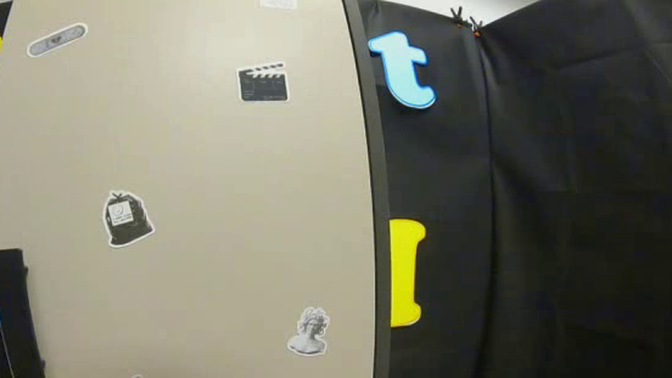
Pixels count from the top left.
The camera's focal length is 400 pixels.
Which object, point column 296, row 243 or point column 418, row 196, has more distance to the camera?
My answer is point column 418, row 196.
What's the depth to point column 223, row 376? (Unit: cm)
I'd say 27.5 cm.
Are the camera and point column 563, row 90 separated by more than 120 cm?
no
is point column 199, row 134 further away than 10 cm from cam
yes
